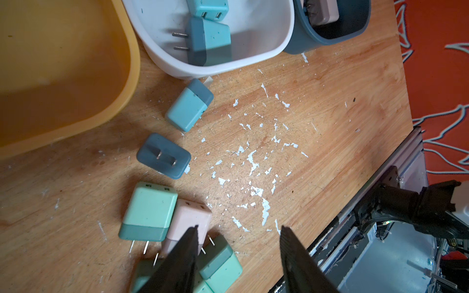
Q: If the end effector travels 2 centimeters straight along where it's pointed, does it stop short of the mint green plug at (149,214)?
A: Yes.
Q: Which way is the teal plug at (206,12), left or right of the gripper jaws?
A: Left.
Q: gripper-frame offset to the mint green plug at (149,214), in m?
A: Left 0.083 meters, down 0.039 meters and forward 0.047 meters.
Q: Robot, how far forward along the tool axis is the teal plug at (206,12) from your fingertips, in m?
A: 0.160 meters.
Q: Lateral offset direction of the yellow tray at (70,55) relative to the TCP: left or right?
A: Left.
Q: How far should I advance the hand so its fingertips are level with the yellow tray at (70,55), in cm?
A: 9.9 centimeters.
